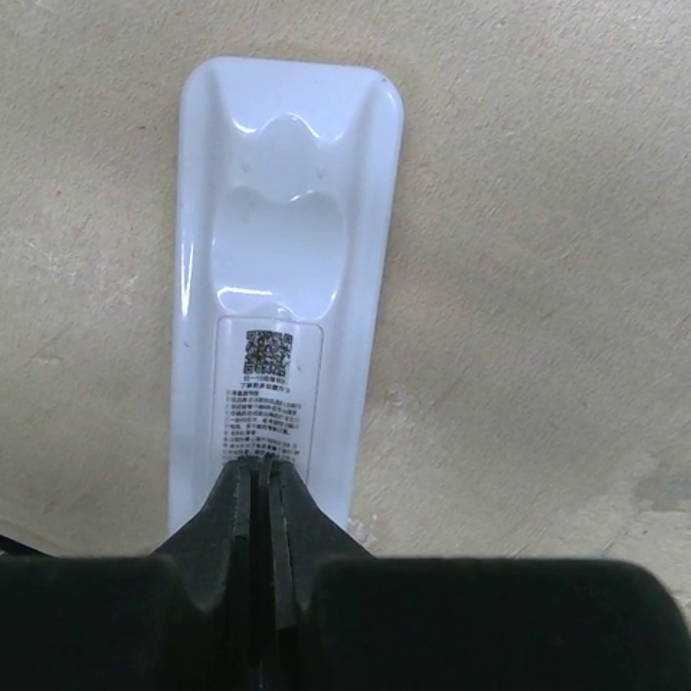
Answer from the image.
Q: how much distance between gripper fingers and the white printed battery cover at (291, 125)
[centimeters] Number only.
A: 7.6
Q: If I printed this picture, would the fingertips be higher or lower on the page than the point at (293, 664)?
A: higher
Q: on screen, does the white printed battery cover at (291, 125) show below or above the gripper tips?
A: above
